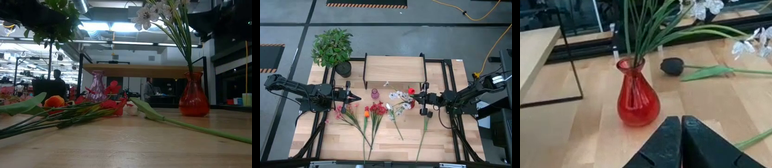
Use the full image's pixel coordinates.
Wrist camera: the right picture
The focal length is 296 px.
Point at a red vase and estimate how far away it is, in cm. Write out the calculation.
Location: (635, 101)
Edge pixels: (637, 61), (639, 126)
Size in pixels = sqrt((639 - 637)^2 + (126 - 61)^2) = 65 px
True size: about 10.3 cm
Depth = focal length * true size / size in pixels = 296 * 10.3 / 65 = 46.9 cm
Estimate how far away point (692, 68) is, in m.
0.61
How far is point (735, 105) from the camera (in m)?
0.48
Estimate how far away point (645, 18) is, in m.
0.38
